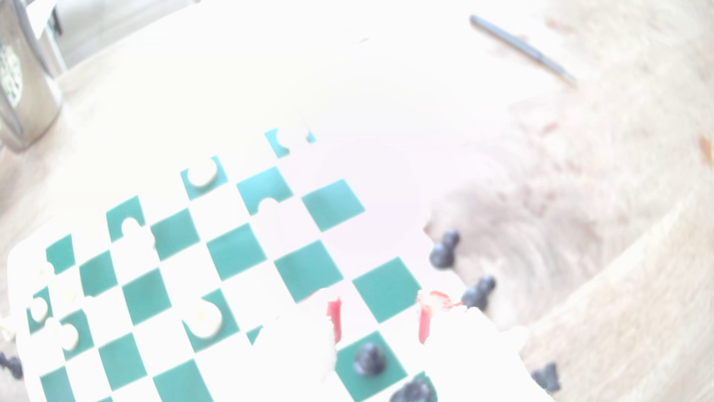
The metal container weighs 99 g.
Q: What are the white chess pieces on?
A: The white chess pieces are on the green and white chessboard.
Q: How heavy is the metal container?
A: The metal container weighs 99 g.
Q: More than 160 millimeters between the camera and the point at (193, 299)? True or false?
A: true
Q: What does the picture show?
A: An overexposed view of a green and white chessboard with light and dark pieces on and beside it, on a pale wood-look surface.
